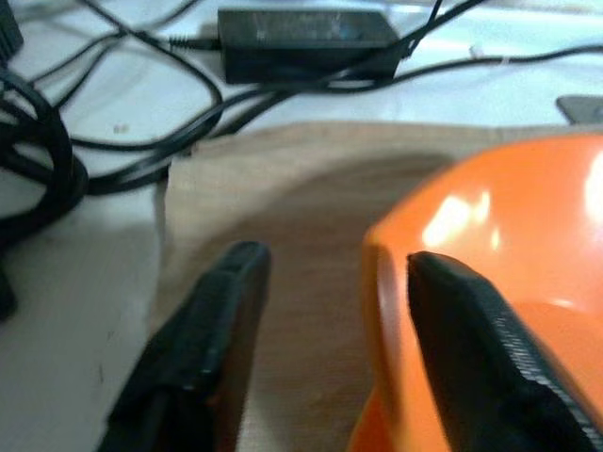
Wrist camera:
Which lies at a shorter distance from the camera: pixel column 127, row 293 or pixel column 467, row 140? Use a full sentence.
Between pixel column 127, row 293 and pixel column 467, row 140, the one that comes first in depth is pixel column 127, row 293.

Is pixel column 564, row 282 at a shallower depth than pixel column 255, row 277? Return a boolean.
false

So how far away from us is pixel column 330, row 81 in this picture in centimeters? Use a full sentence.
Looking through the camera, pixel column 330, row 81 is about 27.9 cm away.

